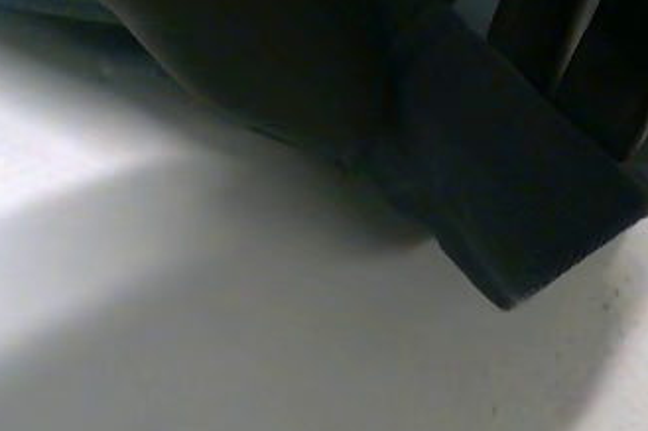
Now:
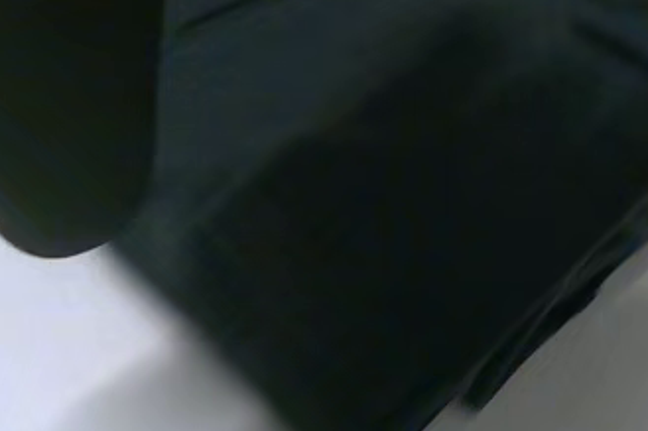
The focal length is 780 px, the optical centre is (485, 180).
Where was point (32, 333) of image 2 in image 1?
[56, 209]
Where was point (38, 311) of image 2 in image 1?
[67, 186]
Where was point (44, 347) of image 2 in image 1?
[67, 227]
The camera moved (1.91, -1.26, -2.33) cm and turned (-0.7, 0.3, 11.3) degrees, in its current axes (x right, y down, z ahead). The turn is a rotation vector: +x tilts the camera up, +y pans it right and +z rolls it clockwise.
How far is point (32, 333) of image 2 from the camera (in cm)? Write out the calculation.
Same point in image 1: (56, 209)
Lens distortion: small
Without the rotation = (56, 209) rotated by (0.7, -0.3, -11.3) degrees = (64, 284)
Shift in y = 284 - 333 = -49 px
Pixels from centre = 284 - 180 = 104 px
Depth = (focal length * move down - pixels from centre * move ahead) / shift = (780 * (-1.26) - 104 * (-2.33)) / (-49) = (-982.8 - (-242.32)) / (-49) = -740.48 / (-49) = 15.1 cm
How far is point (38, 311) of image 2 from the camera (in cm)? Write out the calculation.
Same point in image 1: (67, 186)
Lens distortion: small
Without the rotation = (67, 186) rotated by (0.7, -0.3, -11.3) degrees = (70, 259)
Shift in y = 259 - 311 = -52 px
Pixels from centre = 259 - 180 = 79 px
Depth = (focal length * move down - pixels from centre * move ahead) / shift = (780 * (-1.26) - 79 * (-2.33)) / (-52) = (-982.8 - (-184.07)) / (-52) = -798.73 / (-52) = 15.4 cm
